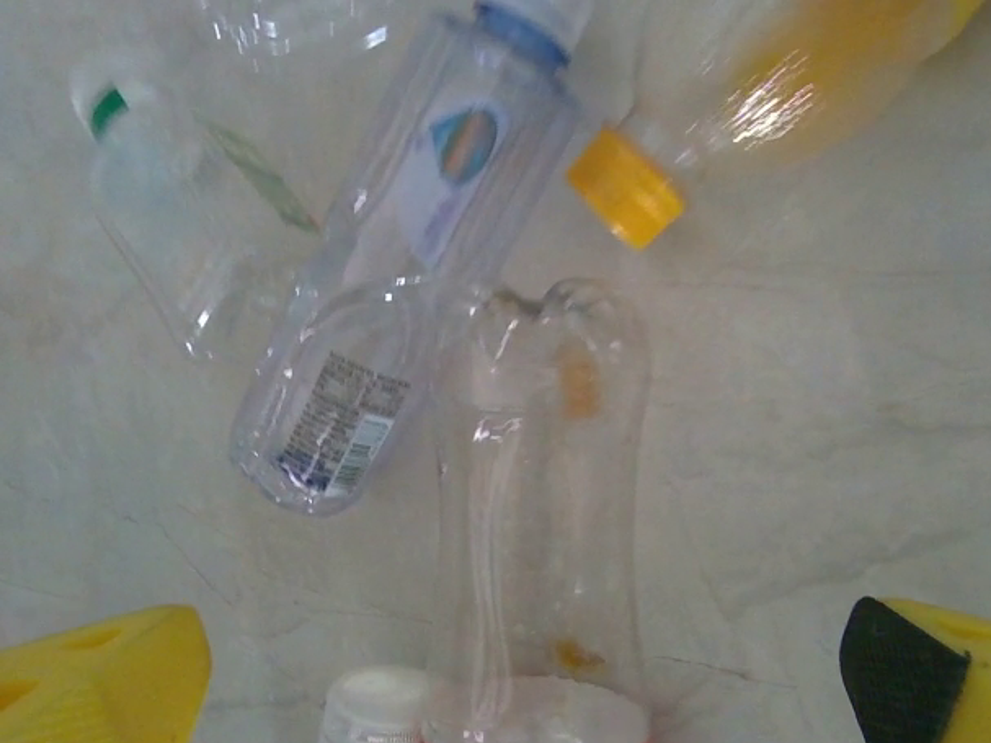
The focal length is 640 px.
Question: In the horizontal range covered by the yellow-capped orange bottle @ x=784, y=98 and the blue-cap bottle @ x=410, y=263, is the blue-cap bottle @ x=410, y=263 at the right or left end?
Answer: left

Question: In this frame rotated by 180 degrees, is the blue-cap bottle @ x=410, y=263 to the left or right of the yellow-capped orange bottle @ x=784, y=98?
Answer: right

